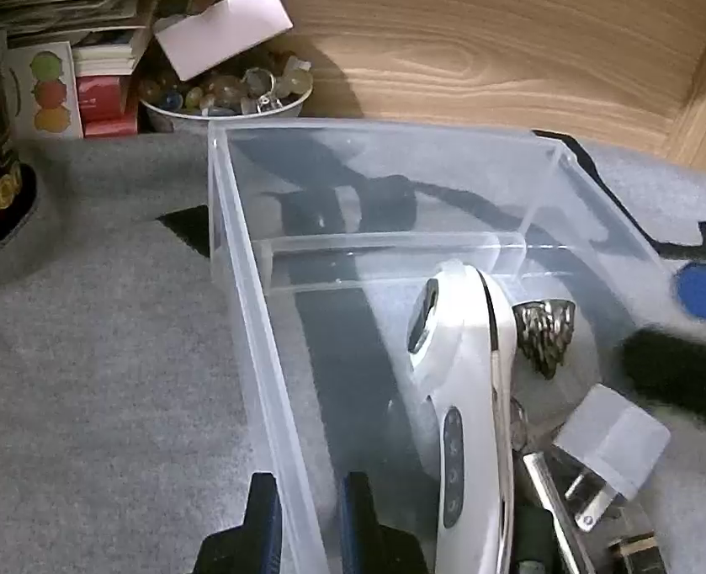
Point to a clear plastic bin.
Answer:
(283, 353)

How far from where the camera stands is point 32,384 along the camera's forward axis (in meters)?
0.172

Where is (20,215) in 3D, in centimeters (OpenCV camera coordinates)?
(-14.7, -3.7, 19.7)

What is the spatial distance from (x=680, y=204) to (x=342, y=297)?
34.5cm

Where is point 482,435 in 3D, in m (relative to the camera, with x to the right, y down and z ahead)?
(0.041, 0.045, 0.152)

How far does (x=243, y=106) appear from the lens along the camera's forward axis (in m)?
0.273

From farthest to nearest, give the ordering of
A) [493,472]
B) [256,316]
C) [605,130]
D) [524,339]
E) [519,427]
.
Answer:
[605,130] > [524,339] > [519,427] > [493,472] > [256,316]

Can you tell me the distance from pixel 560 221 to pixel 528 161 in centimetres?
3.4

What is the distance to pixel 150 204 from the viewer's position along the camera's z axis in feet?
0.826

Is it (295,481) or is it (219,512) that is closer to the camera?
(295,481)

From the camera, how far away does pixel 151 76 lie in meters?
0.270

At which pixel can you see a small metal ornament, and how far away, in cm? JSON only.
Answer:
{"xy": [548, 332], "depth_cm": 21.6}

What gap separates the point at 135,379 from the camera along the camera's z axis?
0.184 meters

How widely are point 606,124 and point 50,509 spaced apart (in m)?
0.542

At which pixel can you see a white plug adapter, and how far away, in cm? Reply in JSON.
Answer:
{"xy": [607, 442], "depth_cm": 15.6}

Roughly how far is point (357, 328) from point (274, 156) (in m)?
0.081

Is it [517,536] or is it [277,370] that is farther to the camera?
[517,536]

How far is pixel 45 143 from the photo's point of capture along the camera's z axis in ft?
0.766

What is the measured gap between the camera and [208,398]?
0.603 feet

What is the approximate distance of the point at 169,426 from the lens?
17.3 centimetres
